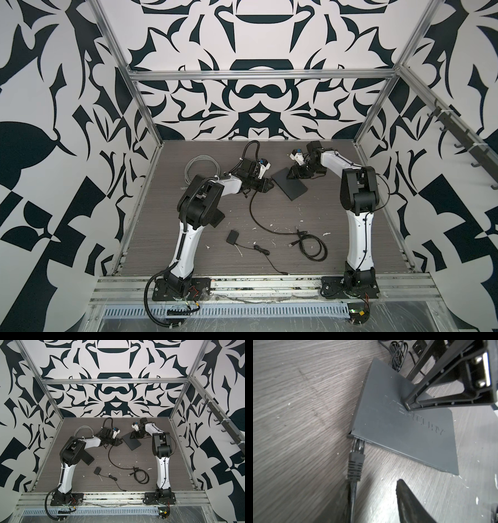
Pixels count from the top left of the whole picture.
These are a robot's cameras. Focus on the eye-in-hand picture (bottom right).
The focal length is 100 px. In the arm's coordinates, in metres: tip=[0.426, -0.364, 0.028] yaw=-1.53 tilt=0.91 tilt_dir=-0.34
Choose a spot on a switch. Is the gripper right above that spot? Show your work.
Switch: pixel (405, 438)
Going straight down, the gripper lands at: (365, 484)
Offset right in the image ≈ 0.039 m
Offset up in the image ≈ 0.044 m
Image right, in the arm's axes = (cos(yaw), sin(yaw)) = (cos(-1.53), sin(-1.53)) = (0.041, -0.999)
Image up, in the arm's axes = (-sin(yaw), cos(yaw)) = (0.999, 0.041)
Move = offset right × image right + offset up × image up = 0.039 × (0.041, -0.999) + 0.044 × (0.999, 0.041) = (0.046, -0.037) m
Target = tip + move = (0.426, -0.364) + (0.046, -0.037) = (0.472, -0.401) m
Length of the move = √(0.046² + (-0.037)²) = 0.059 m
Lined up (within 0.02 m)? 0.059 ≥ 0.02, so no
